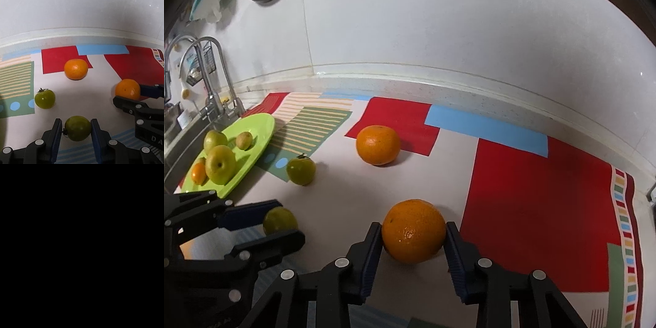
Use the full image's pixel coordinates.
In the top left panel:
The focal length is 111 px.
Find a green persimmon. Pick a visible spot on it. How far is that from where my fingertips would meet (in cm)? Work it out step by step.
Where the fingertips would meet: at (75, 122), depth ≈ 13.1 cm
Green persimmon: at (77, 128), depth ≈ 10.6 cm
Ahead = object depth - fingertip depth = 10.6 - 13.1 = -2.5 cm
Right of the fingertips ≈ 0.2 cm
Down from the fingertips ≈ 0.0 cm
Distance = √(ahead² + right² + down²) = √((-2.5)² + 0.2² + 0.0²) = 2.5 cm
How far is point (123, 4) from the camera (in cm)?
21.1
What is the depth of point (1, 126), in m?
0.13
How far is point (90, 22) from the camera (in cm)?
24.7
